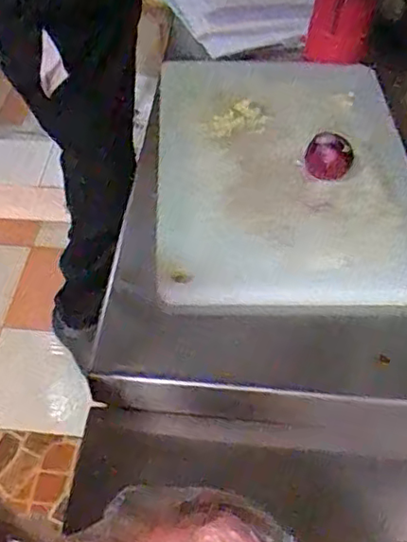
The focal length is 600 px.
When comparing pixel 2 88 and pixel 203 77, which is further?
pixel 2 88

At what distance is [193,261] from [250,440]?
161 millimetres

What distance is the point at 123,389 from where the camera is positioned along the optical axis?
1.499 feet

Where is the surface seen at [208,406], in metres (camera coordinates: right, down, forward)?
(0.004, 0.107, 0.466)

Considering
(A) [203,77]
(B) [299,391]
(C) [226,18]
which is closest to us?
(B) [299,391]

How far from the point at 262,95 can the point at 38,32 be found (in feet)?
1.525

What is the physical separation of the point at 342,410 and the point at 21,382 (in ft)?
4.000

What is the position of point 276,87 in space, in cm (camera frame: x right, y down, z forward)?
(8.5, -20.9, 71.9)

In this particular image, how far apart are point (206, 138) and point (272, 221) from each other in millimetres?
149

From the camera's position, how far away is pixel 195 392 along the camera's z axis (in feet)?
1.497

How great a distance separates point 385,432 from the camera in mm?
460

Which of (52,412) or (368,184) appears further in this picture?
(52,412)

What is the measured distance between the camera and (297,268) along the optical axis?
1.704ft

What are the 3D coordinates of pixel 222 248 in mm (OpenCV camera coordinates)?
(17, -19, 535)

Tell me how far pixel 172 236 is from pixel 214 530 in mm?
289

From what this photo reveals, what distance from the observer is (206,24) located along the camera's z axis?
81.3 centimetres

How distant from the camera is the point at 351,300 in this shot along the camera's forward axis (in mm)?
510

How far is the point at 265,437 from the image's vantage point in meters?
0.483

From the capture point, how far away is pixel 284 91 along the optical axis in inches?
28.08

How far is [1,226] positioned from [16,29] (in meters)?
0.807

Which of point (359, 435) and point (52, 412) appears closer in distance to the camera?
point (359, 435)

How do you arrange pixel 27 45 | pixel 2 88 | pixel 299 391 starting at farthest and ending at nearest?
pixel 2 88
pixel 27 45
pixel 299 391

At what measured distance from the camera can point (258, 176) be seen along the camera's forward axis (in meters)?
0.602
